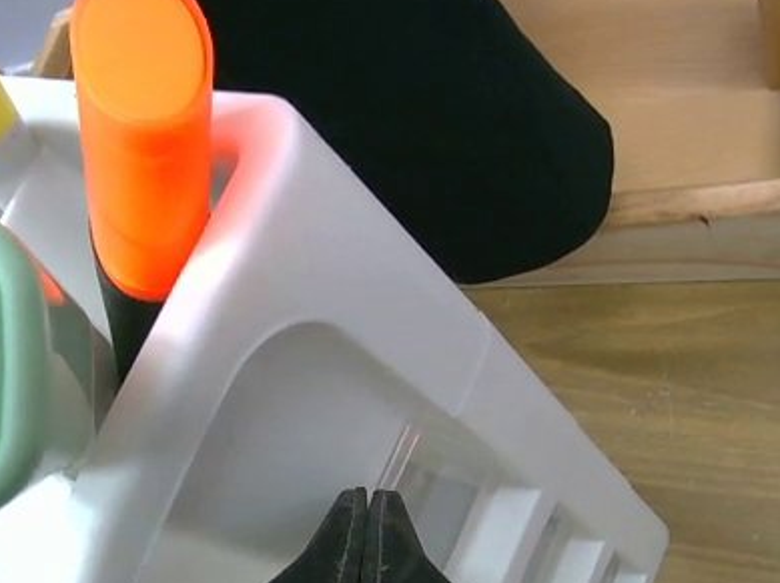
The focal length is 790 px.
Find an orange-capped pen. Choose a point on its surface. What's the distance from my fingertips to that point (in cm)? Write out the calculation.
Where the fingertips would meet: pixel (370, 511), depth ≈ 14.9 cm
Orange-capped pen: pixel (141, 33), depth ≈ 8.7 cm
Forward = object depth - fingertip depth = 8.7 - 14.9 = -6.2 cm
Right of the fingertips ≈ -2.3 cm
Down from the fingertips ≈ -6.1 cm
Total distance = √(forward² + right² + down²) = √((-6.2)² + (-2.3)² + (-6.1)²) = 9.0 cm
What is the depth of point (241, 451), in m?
0.126
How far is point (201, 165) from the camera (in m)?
0.097
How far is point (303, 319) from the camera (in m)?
0.119
